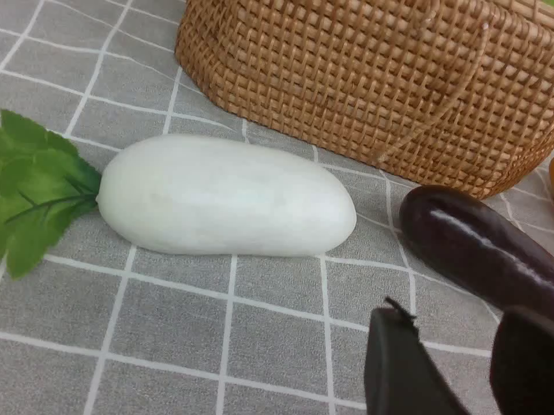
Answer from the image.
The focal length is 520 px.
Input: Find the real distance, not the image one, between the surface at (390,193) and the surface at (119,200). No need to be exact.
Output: Around 0.19 m
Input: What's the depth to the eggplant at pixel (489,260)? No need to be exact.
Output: Around 0.27 m
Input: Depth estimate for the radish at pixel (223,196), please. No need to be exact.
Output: Around 0.22 m
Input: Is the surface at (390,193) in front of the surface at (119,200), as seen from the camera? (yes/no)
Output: No
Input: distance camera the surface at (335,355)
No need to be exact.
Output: Around 0.24 m
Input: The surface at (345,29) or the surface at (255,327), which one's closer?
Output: The surface at (255,327)
